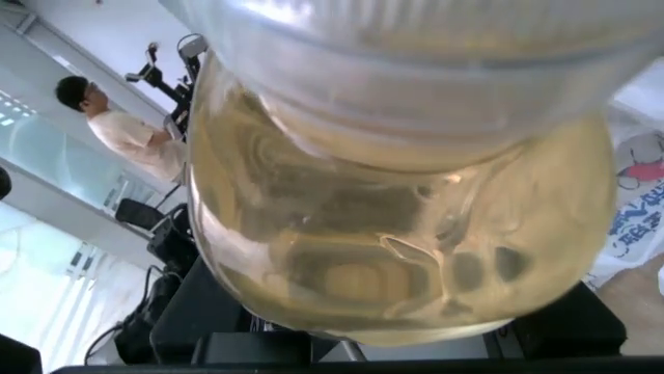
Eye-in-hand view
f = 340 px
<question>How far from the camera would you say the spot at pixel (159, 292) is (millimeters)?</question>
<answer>Around 607 mm.</answer>
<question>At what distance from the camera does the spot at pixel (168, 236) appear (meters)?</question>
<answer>0.598 m from the camera.</answer>
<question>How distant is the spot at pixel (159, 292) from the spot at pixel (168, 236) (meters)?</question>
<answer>Straight line: 0.106 m.</answer>
